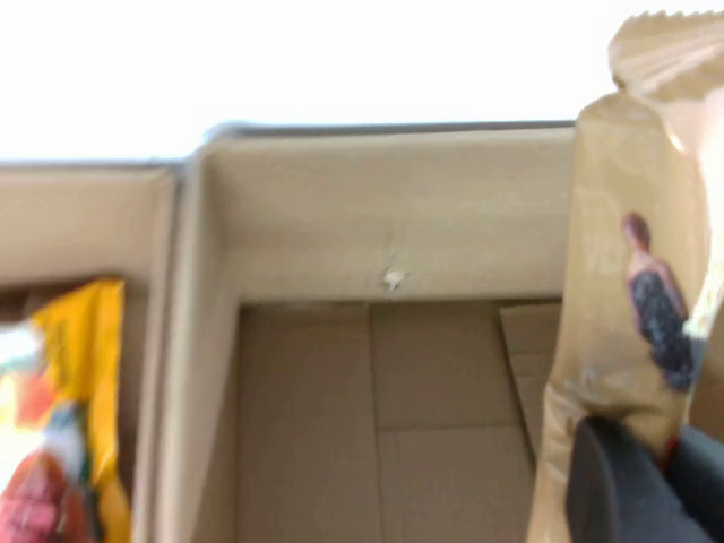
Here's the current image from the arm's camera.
> What depth would a depth sensor at the camera report for the spot at (126, 241)?
1) 380 millimetres 2) 581 millimetres
1
> camera to the spot at (60, 265) longer than camera to the packet at pixel (635, 293)?
1) Yes 2) No
1
> How far back from the lens is the spot at (328, 488)?
1) 799 millimetres 2) 389 millimetres 3) 557 millimetres
2
> Is the camera closer to the spot at (588, 489) than to the spot at (432, 446)?
1) Yes 2) No
1
> Estimate the distance between the camera and the spot at (204, 204).
1) 314 millimetres 2) 149 millimetres 3) 216 millimetres 4) 103 millimetres
1
> From the camera, how far is the spot at (618, 224)?
1) 62 millimetres 2) 108 millimetres
2
> In the actual world, the spot at (432, 446) is how far from the packet at pixel (635, 293)?
1) 168 millimetres 2) 306 millimetres 3) 558 millimetres
2
